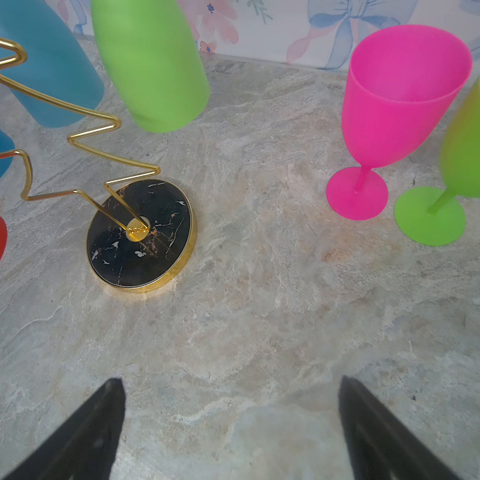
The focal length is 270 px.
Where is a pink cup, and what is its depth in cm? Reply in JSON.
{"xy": [410, 64], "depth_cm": 23.1}
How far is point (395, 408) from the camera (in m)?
0.260
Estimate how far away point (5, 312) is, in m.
0.378
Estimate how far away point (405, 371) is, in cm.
27.0
